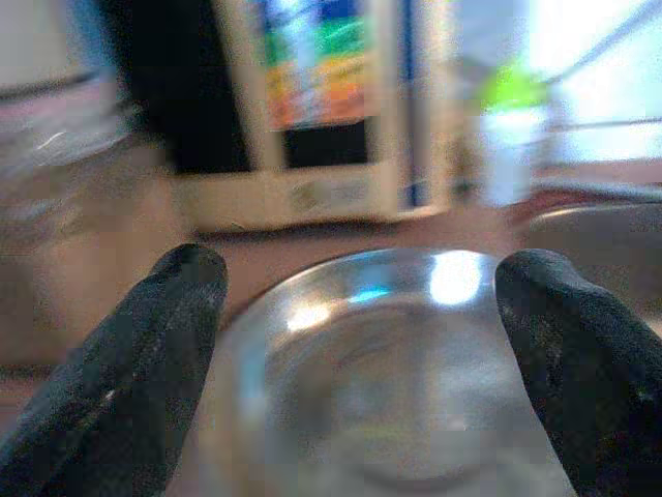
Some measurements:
> The spot at pixel x=177, y=413 is how far from the camera? Use a full sentence.
The camera sees the spot at pixel x=177, y=413 at a depth of 72 mm.
> Find out if the bowl @ x=384, y=363 is farther than 500 mm from the camera
No
> Between the spot at pixel x=531, y=143 and the spot at pixel x=477, y=433, which is at greater depth? Use a full sentence.
Measured from the camera, the farther of the spot at pixel x=531, y=143 and the spot at pixel x=477, y=433 is the spot at pixel x=531, y=143.
